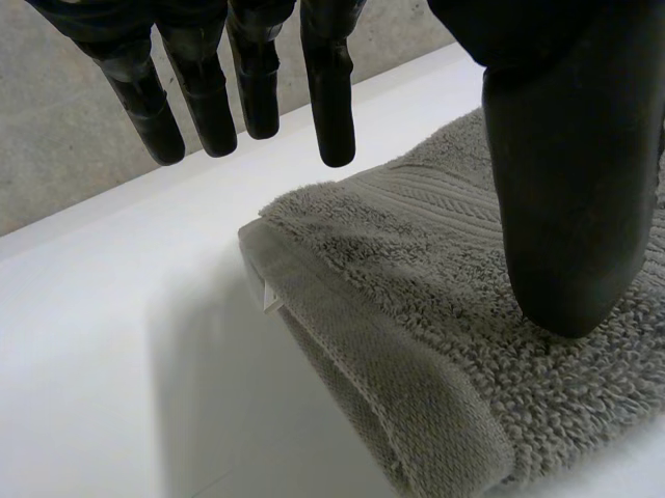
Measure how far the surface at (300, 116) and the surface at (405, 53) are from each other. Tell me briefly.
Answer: It's about 25.4 cm.
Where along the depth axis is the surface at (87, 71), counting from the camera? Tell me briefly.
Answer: I'd estimate 50.8 cm.
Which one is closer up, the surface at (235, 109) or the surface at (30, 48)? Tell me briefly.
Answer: It's the surface at (30, 48).
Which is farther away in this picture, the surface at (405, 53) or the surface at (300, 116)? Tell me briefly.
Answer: I think the surface at (405, 53).
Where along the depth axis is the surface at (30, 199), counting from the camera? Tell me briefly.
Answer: It's 52.5 cm away.
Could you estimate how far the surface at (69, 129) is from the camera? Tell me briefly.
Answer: 51.9 cm or so.
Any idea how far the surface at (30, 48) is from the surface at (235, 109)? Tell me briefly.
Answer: Around 24.7 cm, point to point.
